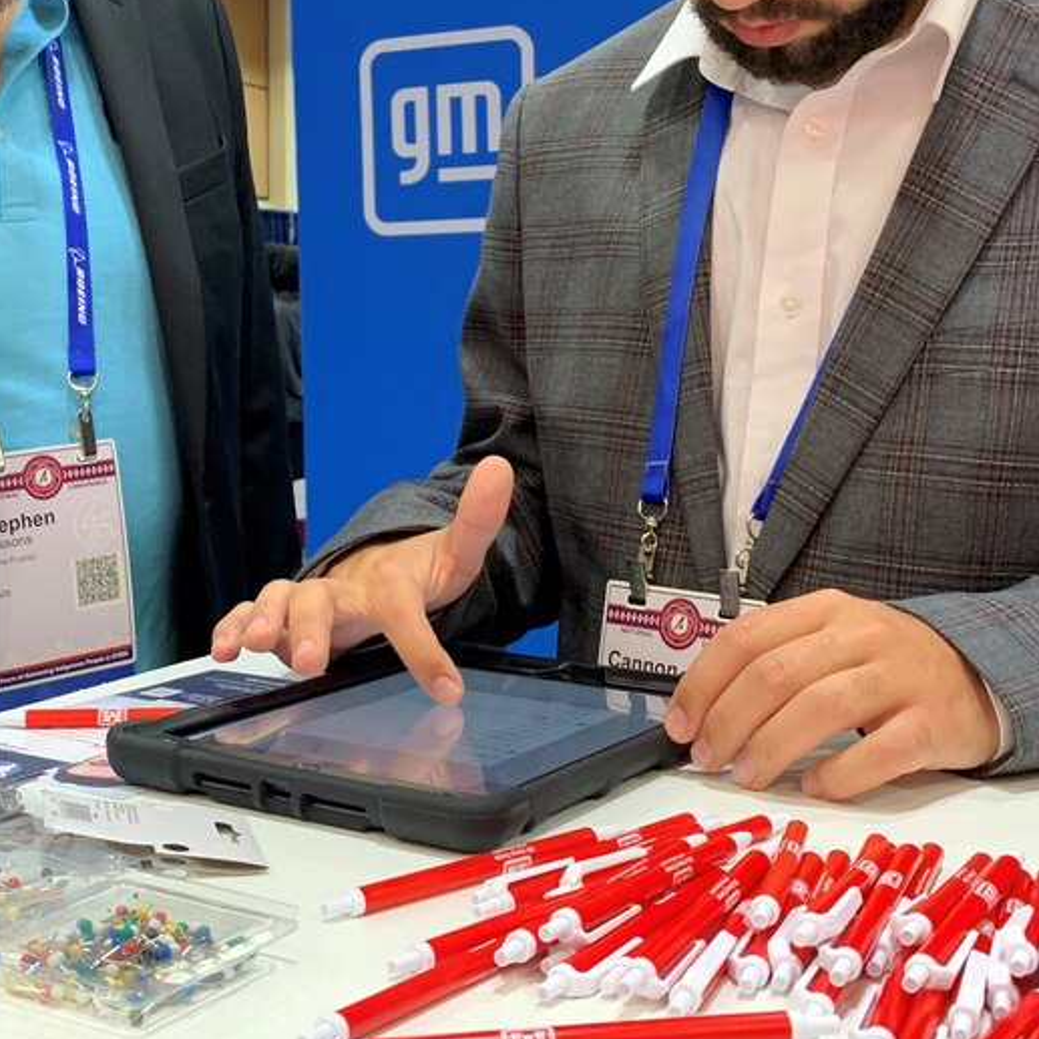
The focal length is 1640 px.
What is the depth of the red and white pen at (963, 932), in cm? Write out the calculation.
Edge pixels: (1009, 855), (911, 993)
Real size parallel to the image plane ≈ 7.1 cm
Size in pixels = √((1009 − 911)² + (993 − 855)²) = 169 px
Distance from the camera = focal length × real size / size in pixels = 1640 × 7.1 / 169 = 68.9 cm
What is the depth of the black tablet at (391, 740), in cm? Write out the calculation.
Edge pixels: (104, 744), (682, 758)
Real size parallel to the image plane ≈ 32.6 cm
Size in pixels = √((682 − 104)² + (758 − 744)²) = 578 px
Distance from the camera = focal length × real size / size in pixels = 1640 × 32.6 / 578 = 92.5 cm
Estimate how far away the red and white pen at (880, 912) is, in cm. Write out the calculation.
Edge pixels: (929, 844), (830, 983)
Real size parallel to the image plane ≈ 7.3 cm
Size in pixels = √((929 − 830)² + (983 − 844)²) = 171 px
Distance from the camera = focal length × real size / size in pixels = 1640 × 7.3 / 171 = 70.0 cm
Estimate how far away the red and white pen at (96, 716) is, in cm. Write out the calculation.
Edge pixels: (22, 715), (189, 707)
Real size parallel to the image plane ≈ 11.4 cm
Size in pixels = √((189 − 22)² + (715 − 707)²) = 167 px
Distance from the camera = focal length × real size / size in pixels = 1640 × 11.4 / 167 = 112.0 cm
